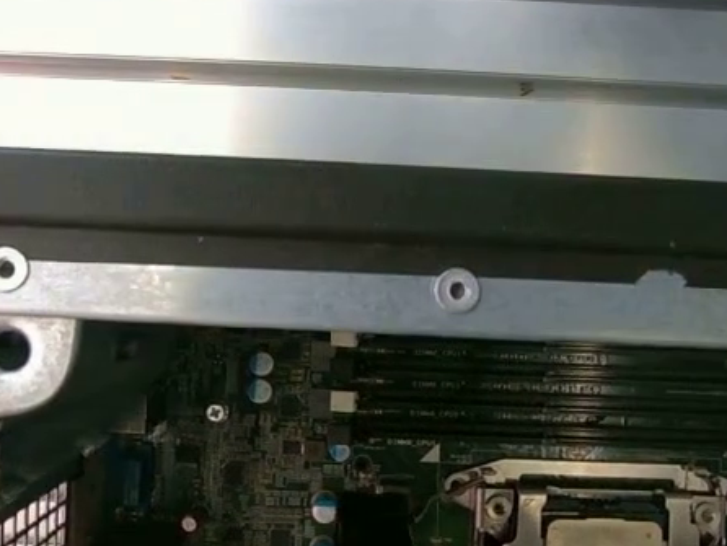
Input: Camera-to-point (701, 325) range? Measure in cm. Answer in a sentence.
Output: In this image, the depth of point (701, 325) is roughly 7.4 cm.
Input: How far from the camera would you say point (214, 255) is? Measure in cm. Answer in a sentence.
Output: Point (214, 255) appears at a camera distance of 7.1 cm.
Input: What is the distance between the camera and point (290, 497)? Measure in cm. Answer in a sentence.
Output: Point (290, 497) is at a depth of 21.5 cm.
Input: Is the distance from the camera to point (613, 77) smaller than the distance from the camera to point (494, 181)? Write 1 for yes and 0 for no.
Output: 0
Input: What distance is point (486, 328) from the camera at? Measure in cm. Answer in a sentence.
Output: From the lens, point (486, 328) is about 7.2 cm away.
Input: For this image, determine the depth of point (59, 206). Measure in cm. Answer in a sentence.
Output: The distance from the camera to point (59, 206) is 6.8 cm.
